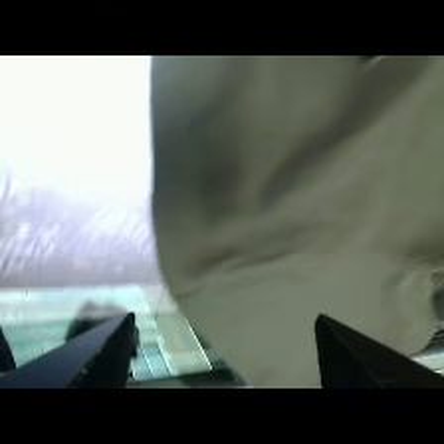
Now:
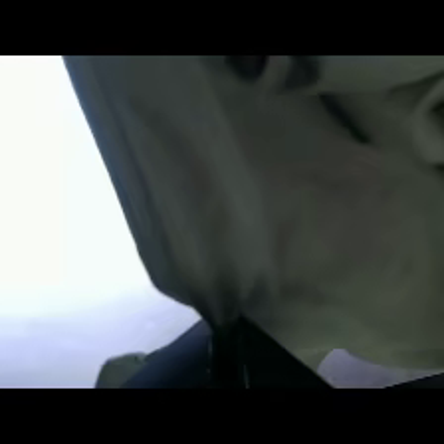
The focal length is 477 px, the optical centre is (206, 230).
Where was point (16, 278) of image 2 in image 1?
[84, 127]
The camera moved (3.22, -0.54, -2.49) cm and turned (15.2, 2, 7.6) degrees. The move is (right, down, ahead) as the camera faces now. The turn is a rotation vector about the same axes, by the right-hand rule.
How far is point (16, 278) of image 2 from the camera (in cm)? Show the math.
Match in image 1: (84, 127)
Lens distortion: small
Without the rotation = (84, 127) rotated by (-15.2, -2, -7.6) degrees = (64, 272)
Parallax in x = 64 − 16 = 48 px
Pixels from centre = 64 − 206 = -142 px
Depth = (focal length × move right − pixels from centre × move ahead) / parallax = (477 × 3.22 − (-142) × (-2.49)) / 48 = (1535.94 − 353.58) / 48 = 1182.36 / 48 = 24.6 cm
